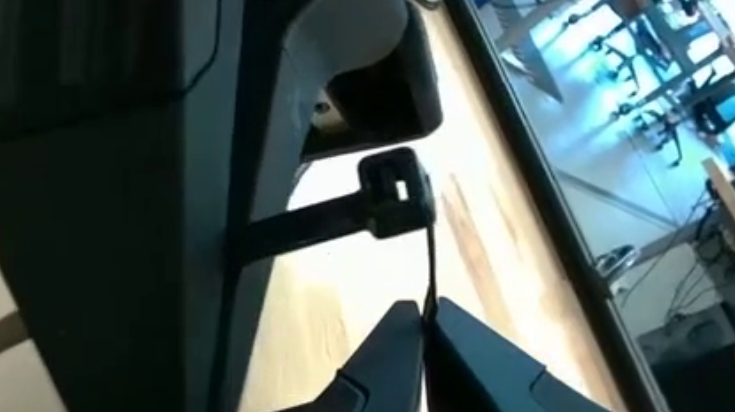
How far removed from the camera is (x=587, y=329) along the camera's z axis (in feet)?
1.331

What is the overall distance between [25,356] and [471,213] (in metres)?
0.276

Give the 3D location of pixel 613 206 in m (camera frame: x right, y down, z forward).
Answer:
(1.411, 0.001, 3.265)

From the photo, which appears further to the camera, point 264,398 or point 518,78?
point 518,78

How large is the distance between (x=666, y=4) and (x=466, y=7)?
3842 mm

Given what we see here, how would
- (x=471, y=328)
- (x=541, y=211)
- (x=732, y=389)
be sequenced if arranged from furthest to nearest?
(x=732, y=389)
(x=541, y=211)
(x=471, y=328)

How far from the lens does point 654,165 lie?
154.65 inches

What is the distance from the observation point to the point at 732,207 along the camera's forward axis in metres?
2.156

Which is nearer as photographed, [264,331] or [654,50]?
[264,331]

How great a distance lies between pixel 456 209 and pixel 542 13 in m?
3.522

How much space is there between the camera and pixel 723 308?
2236mm

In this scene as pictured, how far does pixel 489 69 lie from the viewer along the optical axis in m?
0.516

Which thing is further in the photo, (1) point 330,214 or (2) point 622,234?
(2) point 622,234

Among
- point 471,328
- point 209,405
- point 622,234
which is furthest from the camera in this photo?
point 622,234

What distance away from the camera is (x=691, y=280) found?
2407 mm

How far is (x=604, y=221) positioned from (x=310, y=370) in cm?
315.6

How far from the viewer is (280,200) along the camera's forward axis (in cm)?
7.8

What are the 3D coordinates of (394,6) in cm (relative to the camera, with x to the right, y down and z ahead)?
(0.5, -3.6, 10.4)

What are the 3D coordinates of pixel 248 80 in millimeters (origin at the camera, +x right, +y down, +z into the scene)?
(-15, -16, 75)

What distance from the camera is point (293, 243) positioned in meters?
0.070

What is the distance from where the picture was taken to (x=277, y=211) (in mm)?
77

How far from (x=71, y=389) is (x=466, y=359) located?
47 millimetres

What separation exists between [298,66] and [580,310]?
15.14 inches
